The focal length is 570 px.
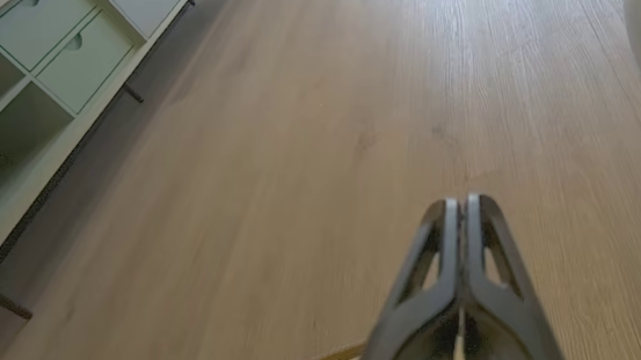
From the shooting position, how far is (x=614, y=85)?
0.77 meters

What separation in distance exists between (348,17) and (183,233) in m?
0.70

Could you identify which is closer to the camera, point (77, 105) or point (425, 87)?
point (425, 87)

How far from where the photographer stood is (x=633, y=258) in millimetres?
581

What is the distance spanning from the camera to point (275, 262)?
99.6 centimetres

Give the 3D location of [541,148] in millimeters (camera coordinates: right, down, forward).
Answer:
(311, -41, 776)

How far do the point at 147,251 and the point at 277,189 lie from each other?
33.5 cm

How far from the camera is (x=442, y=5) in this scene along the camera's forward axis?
127.0 centimetres

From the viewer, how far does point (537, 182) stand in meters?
0.74

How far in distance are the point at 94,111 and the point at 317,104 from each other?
0.71 meters

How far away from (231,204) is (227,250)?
0.14 metres

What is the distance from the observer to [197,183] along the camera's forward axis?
139.2cm

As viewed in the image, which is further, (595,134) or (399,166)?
(399,166)

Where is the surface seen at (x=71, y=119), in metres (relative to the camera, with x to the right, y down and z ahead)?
(-0.635, -0.163, 1.671)

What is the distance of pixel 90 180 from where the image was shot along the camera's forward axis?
187.1cm

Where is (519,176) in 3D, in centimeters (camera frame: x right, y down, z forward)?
(27.3, -0.2, 76.6)

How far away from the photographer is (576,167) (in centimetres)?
71.2

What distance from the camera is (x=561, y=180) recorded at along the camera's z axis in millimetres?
715

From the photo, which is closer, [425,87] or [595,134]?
[595,134]

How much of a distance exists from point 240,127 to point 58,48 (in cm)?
59.6

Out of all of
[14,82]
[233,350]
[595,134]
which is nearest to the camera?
[595,134]

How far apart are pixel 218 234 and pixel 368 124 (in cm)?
35.1

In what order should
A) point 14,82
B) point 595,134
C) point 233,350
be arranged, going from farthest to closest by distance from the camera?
point 14,82 > point 233,350 > point 595,134
